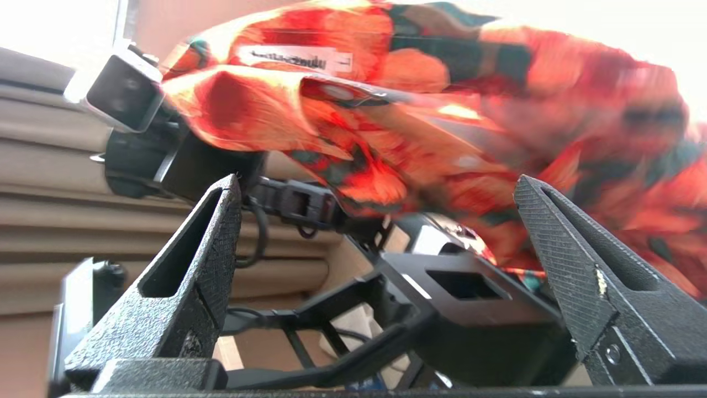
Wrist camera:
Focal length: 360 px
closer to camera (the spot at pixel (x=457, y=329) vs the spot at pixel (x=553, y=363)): spot at pixel (x=457, y=329)
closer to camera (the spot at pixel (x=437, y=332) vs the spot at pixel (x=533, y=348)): spot at pixel (x=437, y=332)
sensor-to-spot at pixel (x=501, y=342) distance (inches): 17.4
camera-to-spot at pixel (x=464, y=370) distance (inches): 17.0
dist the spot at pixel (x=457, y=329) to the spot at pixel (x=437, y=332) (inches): 0.9
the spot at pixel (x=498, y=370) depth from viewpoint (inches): 18.1
